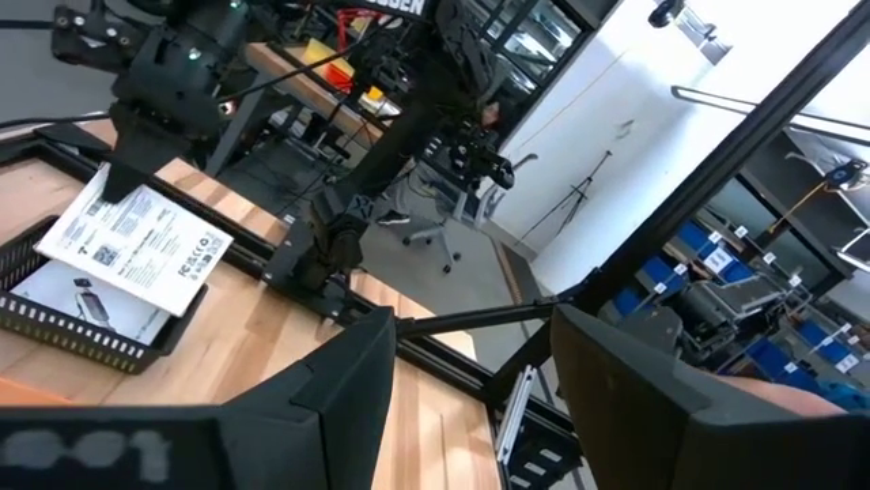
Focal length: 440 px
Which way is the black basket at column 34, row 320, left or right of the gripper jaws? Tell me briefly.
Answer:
Should be left.
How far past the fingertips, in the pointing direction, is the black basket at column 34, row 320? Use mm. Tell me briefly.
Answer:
220 millimetres from the fingertips.
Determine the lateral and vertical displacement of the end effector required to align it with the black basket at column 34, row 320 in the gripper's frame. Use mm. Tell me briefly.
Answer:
It's 343 millimetres to the left and 122 millimetres down.
